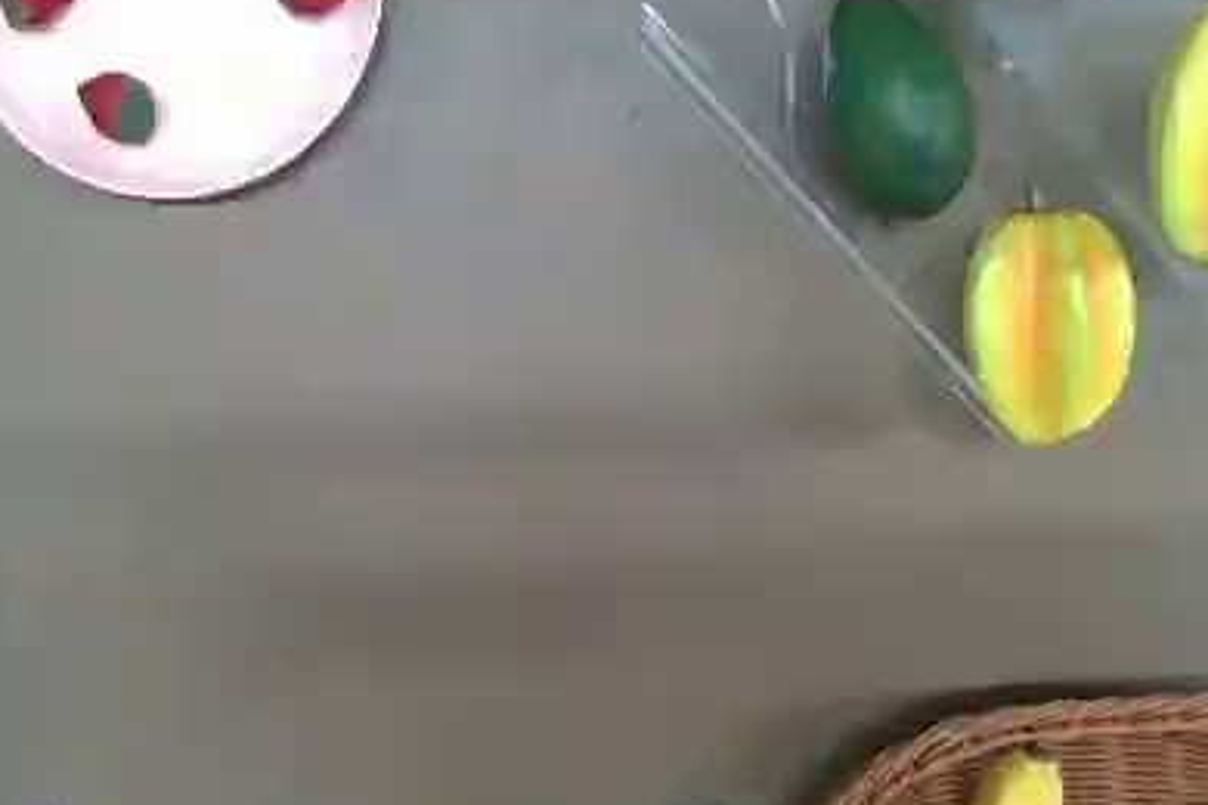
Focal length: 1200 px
[request] Moving the green fruit at <896, 94> away from the photo's centre by pushing: which side is the pusher on, left or right?
[reply] Left
[request] Does dragging the green fruit at <896, 94> leftward take it away from the middle of the image?
[reply] No
